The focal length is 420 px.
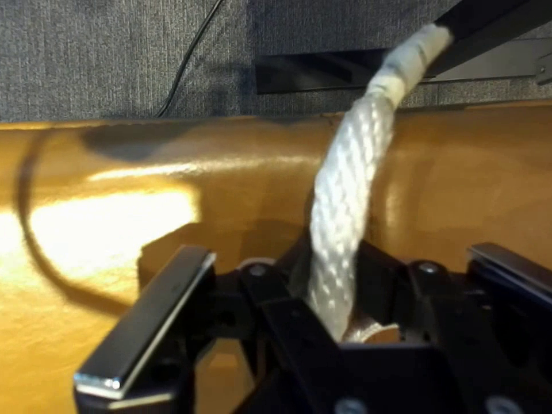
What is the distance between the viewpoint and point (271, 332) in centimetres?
9.5

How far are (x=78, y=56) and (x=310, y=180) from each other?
0.82 m

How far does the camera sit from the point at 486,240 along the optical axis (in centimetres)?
16.5

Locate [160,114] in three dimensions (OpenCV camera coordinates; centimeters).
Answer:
(-23.1, -18.5, 83.2)

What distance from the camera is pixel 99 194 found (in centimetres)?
15.3

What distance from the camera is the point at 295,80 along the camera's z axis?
2.647ft

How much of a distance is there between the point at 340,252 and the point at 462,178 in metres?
0.06

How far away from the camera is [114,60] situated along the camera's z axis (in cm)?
81.9

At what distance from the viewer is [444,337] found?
0.09m

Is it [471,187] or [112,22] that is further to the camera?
[112,22]

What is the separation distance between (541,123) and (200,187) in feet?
0.44

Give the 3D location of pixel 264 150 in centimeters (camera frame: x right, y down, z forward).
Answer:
(-0.4, -2.1, 15.9)

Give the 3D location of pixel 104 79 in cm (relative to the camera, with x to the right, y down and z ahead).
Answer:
(-34.1, -25.4, 82.0)

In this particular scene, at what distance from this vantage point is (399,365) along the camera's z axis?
0.293 ft

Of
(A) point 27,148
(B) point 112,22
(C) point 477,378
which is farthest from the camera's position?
(B) point 112,22

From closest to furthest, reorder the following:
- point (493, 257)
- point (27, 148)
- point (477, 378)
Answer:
1. point (477, 378)
2. point (493, 257)
3. point (27, 148)

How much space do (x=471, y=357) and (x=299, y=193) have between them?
0.09 meters

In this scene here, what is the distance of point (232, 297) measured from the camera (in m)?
0.12

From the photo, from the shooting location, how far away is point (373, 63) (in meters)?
0.81

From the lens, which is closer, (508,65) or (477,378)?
(477,378)

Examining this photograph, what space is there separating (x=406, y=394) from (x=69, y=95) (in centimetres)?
89.4

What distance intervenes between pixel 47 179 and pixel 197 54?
2.436 feet

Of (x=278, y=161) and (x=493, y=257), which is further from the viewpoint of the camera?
(x=278, y=161)
